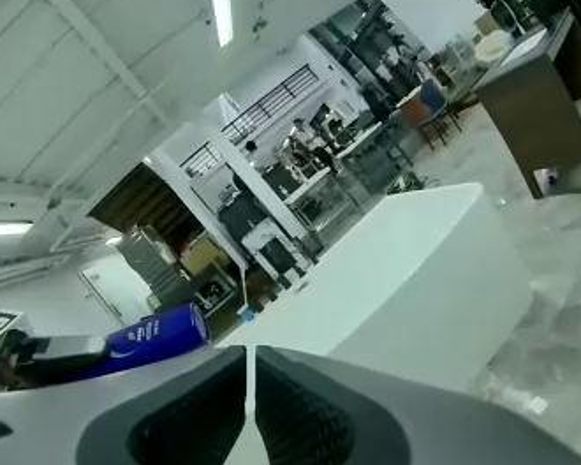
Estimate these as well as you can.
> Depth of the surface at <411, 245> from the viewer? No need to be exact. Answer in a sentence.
The depth is 0.9 m.
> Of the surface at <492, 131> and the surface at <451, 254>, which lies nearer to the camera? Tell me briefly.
Going with the surface at <451, 254>.
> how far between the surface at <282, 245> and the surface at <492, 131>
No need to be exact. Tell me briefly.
2.7 m
